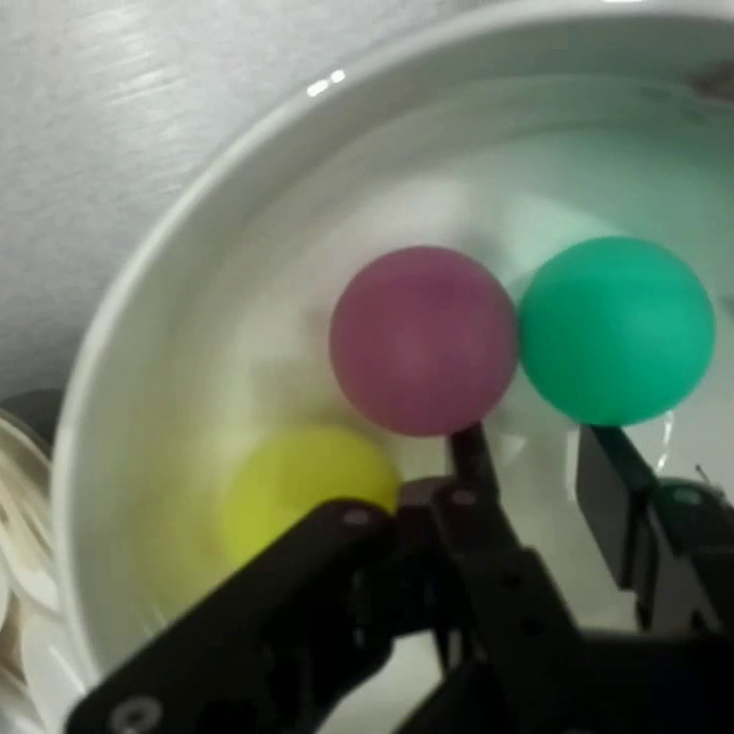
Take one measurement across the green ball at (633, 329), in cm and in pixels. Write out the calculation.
True size ≈ 3.8 cm
Edge pixels: (519, 337), (715, 325)
Size in pixels = sqrt((715 - 519)^2 + (337 - 325)^2) = 196 px
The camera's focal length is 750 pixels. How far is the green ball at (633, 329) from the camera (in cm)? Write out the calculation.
Distance from the camera = focal length * true size / size in pixels = 750 * 3.8 / 196 = 14.5 cm
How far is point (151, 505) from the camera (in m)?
0.15
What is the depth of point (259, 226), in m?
0.15
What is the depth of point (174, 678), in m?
0.09
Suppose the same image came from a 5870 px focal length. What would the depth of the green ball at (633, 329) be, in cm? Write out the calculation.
Distance from the camera = focal length * true size / size in pixels = 5870 * 3.8 / 196 = 113.8 cm
